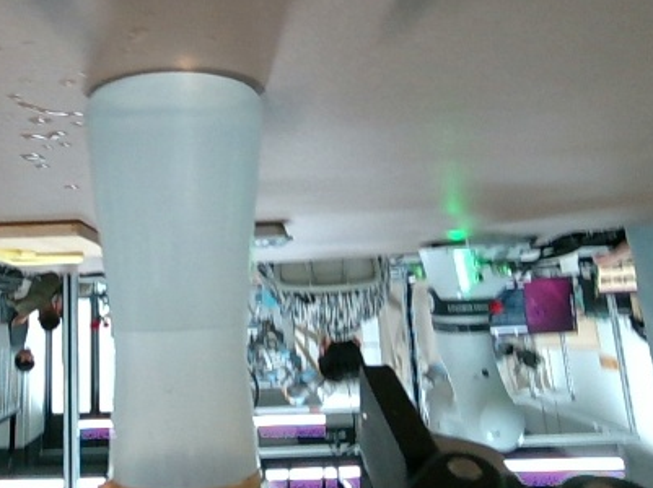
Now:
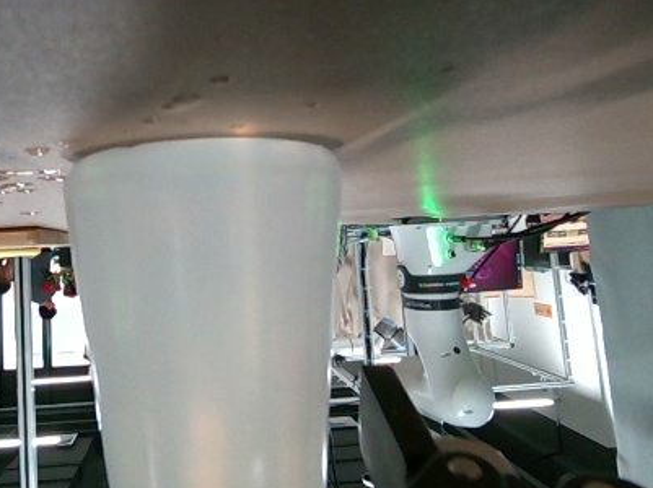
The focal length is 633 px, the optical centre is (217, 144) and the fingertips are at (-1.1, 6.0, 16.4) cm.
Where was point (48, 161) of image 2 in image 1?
[75, 98]
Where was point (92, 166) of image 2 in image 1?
[96, 101]
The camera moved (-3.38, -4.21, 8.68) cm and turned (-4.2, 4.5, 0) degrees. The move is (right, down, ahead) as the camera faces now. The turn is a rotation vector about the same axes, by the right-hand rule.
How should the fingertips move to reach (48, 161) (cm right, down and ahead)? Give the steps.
Same point in image 1: (75, 98)
Lens distortion: small
Corrected for the turn = (75, 98) rotated by (4.2, -4.5, 0) degrees = (20, 50)
Shift in y = 50 - 161 = -111 px
Pixels from centre = 50 - 144 = -94 px
Depth = (focal length * move down - pixels from centre * move ahead) / shift = (633 * (-4.21) - (-94) * 8.68) / (-111) = (-2664.93 - (-815.92)) / (-111) = -1849.01 / (-111) = 16.7 cm
Right of the camera = (x - centre x) * depth / focal length = (48 - 217) * 16.7 / 633 = -4.5 cm
Down from the camera = (y - centre y) * depth / focal length = (161 - 144) * 16.7 / 633 = 0.4 cm
Offset = (right, down, depth) - fingertips = (-4.5, 0.4, 16.7) - (-1.1, 6.0, 16.4) = (-3.4, -5.6, 0.3) cm
Between the fingers? no
